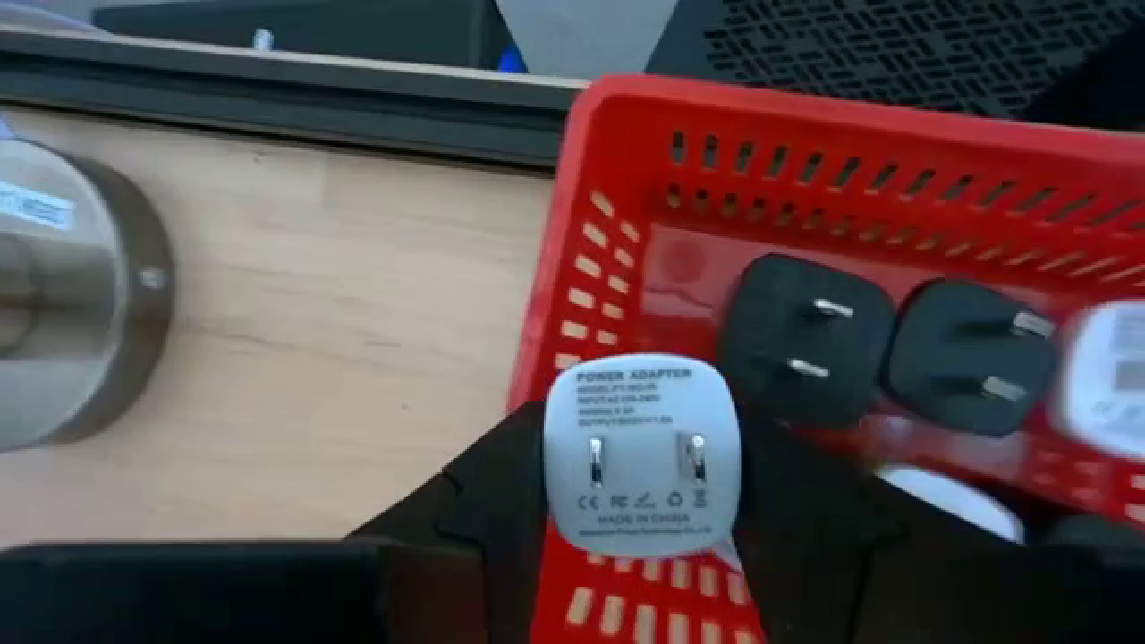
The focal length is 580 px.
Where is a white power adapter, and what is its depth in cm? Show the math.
Position in the image: (641, 423)
Edges: (643, 355), (643, 557)
Apparent size = 557 - 355 = 202 px
Real size ~ 3.2 cm
Distance from the camera = focal length * real size / apparent size = 580 * 3.2 / 202 = 9.2 cm
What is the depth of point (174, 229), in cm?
19.2
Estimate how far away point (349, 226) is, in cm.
18.2
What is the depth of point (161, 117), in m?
0.178
